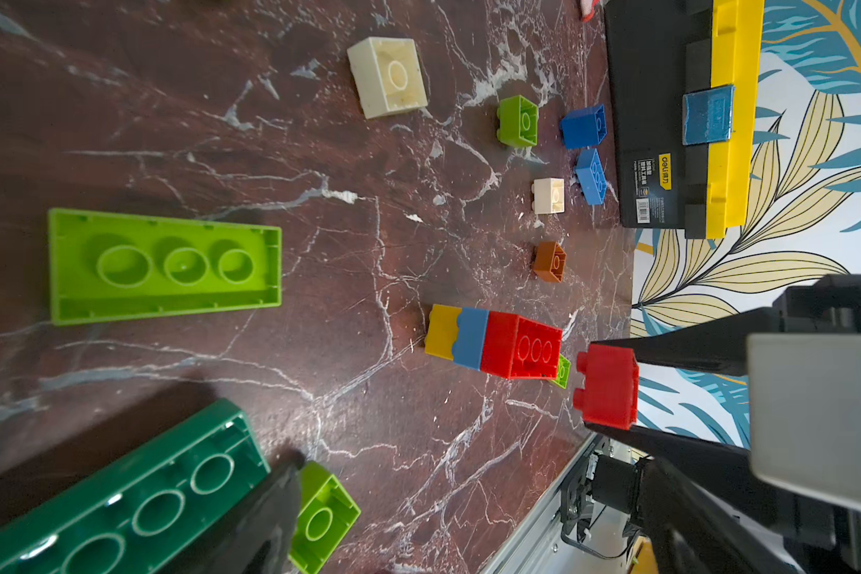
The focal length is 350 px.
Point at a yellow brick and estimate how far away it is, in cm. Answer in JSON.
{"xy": [442, 332], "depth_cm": 22.9}
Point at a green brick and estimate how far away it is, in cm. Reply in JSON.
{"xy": [130, 267], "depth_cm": 11.6}
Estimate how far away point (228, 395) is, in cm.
15.0
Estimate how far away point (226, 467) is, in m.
0.13
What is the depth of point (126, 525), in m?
0.11
